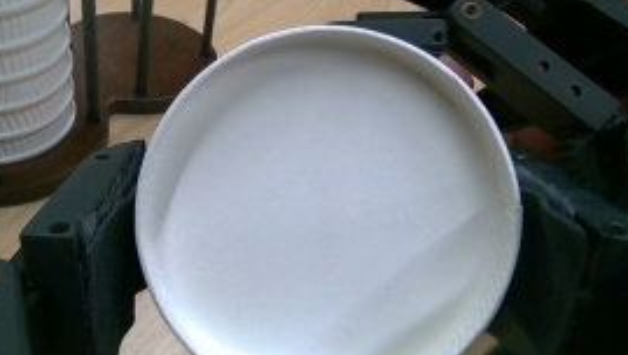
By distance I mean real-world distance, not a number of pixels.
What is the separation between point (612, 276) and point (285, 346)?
0.05 meters

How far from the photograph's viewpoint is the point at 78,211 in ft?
0.24

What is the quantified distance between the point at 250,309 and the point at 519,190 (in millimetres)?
49

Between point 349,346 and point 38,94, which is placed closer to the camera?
point 349,346

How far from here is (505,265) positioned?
8.4 centimetres

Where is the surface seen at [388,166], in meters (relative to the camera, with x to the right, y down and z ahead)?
(0.012, -0.002, 0.086)

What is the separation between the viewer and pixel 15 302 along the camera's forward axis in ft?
0.20

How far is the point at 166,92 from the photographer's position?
0.30 m

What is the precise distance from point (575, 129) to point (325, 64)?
0.08m

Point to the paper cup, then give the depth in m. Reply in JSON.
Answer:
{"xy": [328, 227], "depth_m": 0.086}

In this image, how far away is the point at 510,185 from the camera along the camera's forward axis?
0.09m

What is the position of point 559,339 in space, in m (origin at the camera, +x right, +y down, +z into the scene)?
(0.036, 0.024, 0.080)

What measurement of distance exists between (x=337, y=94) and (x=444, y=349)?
0.04m

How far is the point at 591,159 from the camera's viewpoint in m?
0.14

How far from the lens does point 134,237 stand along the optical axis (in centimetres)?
8.8

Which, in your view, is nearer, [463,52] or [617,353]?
[617,353]

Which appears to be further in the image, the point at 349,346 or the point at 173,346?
the point at 173,346

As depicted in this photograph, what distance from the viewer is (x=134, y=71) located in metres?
0.31
